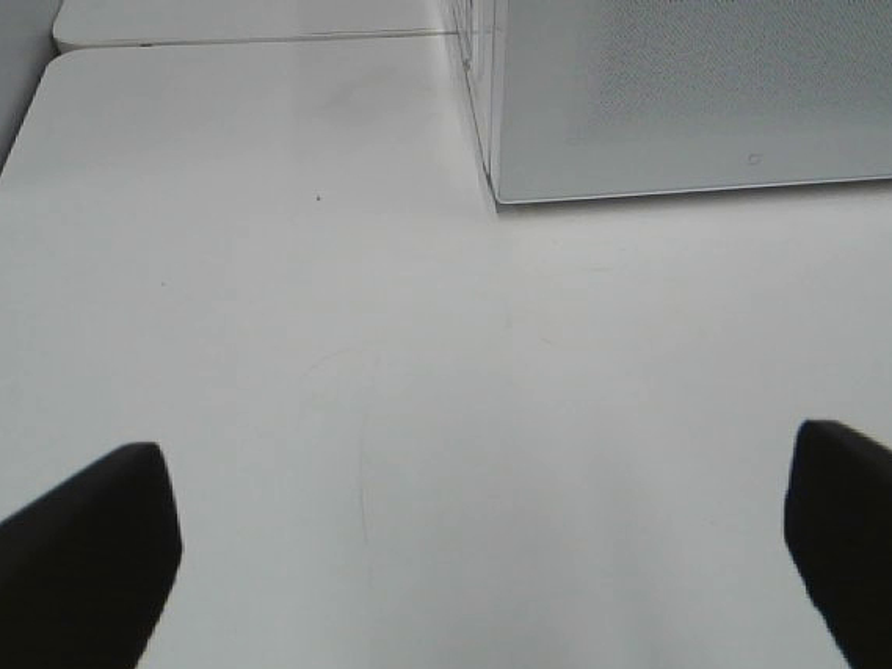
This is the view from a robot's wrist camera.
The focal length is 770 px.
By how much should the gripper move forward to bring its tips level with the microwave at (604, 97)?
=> 15.4 in
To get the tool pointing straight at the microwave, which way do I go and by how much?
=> Right 3.1 in, then up 1.7 in
